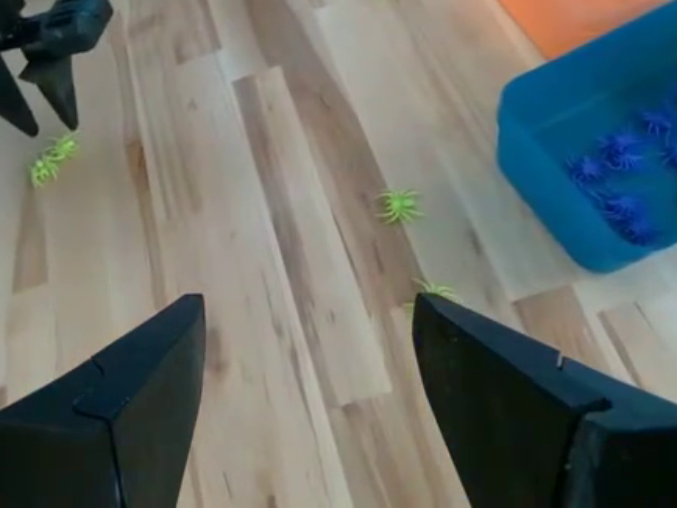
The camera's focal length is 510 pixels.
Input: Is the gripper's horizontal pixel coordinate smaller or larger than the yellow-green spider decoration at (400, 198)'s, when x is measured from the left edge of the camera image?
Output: smaller
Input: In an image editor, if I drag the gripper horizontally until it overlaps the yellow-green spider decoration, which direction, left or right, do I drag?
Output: right
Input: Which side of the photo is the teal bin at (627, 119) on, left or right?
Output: right
